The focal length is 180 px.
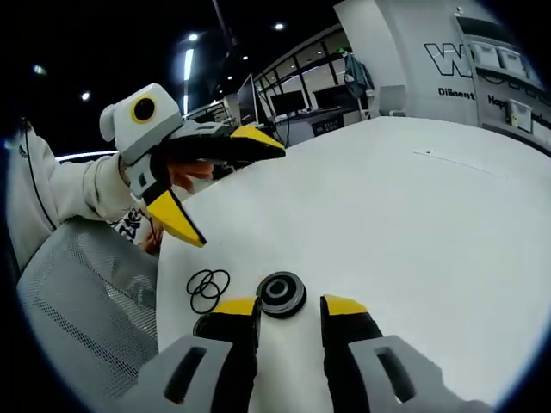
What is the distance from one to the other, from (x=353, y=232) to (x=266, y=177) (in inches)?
11.89

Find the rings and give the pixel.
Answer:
(208, 288)

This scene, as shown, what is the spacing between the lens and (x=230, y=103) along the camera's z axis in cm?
484.6

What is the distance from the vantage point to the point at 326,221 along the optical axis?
23.1 centimetres

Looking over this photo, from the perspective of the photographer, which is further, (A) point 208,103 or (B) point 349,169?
(A) point 208,103

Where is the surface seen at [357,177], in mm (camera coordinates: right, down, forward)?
(134, -62, 309)

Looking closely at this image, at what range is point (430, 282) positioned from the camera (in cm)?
11.0

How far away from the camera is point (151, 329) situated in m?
0.15

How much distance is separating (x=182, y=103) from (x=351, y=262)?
5.81m

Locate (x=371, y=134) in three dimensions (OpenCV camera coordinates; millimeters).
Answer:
(310, -273, 552)

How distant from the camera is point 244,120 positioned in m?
0.84

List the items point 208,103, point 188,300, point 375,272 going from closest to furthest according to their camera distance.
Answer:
point 375,272 < point 188,300 < point 208,103

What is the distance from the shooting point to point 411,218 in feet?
0.59

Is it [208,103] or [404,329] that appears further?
[208,103]

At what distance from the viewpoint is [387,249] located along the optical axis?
16.0 centimetres

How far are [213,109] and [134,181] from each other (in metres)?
6.13

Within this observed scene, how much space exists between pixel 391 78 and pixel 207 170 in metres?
2.48

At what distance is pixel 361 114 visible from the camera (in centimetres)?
207.5
